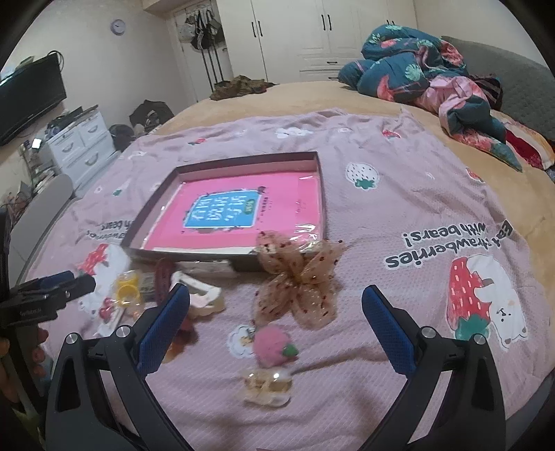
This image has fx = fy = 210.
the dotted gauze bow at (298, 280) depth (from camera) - 8 inches
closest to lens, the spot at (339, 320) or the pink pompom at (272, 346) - the pink pompom at (272, 346)
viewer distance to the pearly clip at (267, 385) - 6 inches
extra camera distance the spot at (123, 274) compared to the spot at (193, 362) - 4 inches
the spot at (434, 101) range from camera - 24 inches
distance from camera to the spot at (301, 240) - 11 inches
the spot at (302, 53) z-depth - 73 inches
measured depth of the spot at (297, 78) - 83 inches
